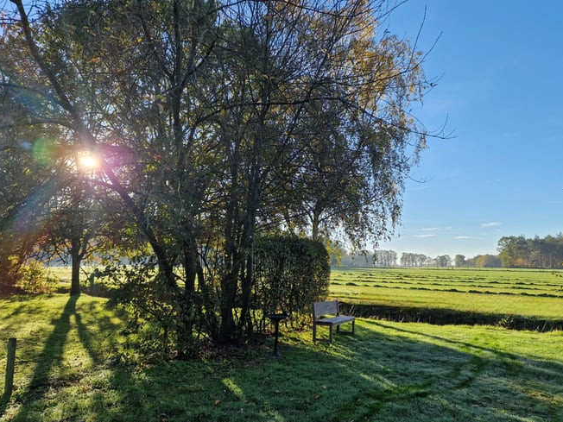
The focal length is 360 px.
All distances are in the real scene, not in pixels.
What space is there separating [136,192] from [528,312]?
852 inches

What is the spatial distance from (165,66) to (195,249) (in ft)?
9.63

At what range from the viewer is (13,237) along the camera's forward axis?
4.99 metres

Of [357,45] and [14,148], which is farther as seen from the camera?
[357,45]

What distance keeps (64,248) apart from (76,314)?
25.5 feet

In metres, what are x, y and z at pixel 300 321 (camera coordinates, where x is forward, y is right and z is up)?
(9.72, 0.53, -3.01)

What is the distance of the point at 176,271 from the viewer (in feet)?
21.0

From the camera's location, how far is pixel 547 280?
47550 mm

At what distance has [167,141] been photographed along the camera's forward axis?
496 cm

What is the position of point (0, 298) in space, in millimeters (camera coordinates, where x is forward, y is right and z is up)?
(15289, -12066, -3741)

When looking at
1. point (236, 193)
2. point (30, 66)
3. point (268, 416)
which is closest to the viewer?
point (268, 416)

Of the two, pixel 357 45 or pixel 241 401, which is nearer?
pixel 241 401

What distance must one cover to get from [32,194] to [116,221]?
112 centimetres

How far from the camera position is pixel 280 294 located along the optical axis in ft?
27.9

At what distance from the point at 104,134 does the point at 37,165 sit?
3.25ft

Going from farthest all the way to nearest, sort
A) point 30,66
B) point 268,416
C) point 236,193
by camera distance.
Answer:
1. point 236,193
2. point 30,66
3. point 268,416

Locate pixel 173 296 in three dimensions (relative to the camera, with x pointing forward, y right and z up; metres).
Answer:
(5.90, -1.79, -1.41)

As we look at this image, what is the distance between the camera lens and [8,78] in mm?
4807

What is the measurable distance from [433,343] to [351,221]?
3.65 metres

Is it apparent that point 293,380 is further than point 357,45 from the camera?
No

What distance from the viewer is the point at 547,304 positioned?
24151 mm

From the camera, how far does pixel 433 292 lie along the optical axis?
1301 inches

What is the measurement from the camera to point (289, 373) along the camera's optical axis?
5782 millimetres
